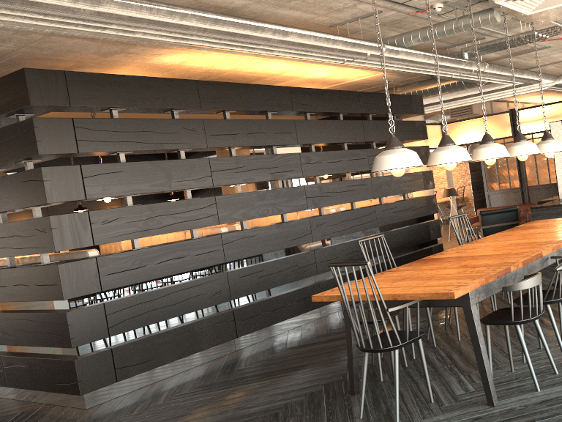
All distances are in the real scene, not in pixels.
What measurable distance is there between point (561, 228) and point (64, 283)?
430cm

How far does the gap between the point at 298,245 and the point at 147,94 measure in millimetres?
2252

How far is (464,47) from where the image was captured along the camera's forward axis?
6884 mm

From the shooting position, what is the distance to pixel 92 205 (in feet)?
39.9

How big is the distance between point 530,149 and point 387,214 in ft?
10.8

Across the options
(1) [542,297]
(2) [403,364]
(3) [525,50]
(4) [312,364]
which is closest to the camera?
(1) [542,297]

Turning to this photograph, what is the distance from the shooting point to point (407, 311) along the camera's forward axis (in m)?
3.78

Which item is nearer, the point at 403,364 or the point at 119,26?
the point at 119,26

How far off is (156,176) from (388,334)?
3.18m

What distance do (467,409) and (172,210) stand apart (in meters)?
3.56

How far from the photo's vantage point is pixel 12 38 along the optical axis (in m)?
6.03

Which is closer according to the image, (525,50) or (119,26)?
(119,26)

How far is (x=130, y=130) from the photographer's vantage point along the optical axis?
6.08m

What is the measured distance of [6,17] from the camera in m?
4.20

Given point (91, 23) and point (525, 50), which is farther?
point (525, 50)

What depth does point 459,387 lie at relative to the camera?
13.4 ft

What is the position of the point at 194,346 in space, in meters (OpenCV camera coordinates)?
(-0.76, 1.28, 6.30)

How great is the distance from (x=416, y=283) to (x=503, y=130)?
1016 cm

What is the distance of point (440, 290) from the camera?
3.58 meters

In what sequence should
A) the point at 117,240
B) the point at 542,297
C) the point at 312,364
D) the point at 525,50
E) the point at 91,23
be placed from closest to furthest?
the point at 542,297 → the point at 91,23 → the point at 312,364 → the point at 117,240 → the point at 525,50

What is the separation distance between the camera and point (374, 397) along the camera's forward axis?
4307 millimetres

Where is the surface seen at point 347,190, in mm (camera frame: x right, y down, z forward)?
(829, -254, 7902)

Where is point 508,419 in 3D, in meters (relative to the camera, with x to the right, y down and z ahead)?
(1.29, 1.23, 3.36)
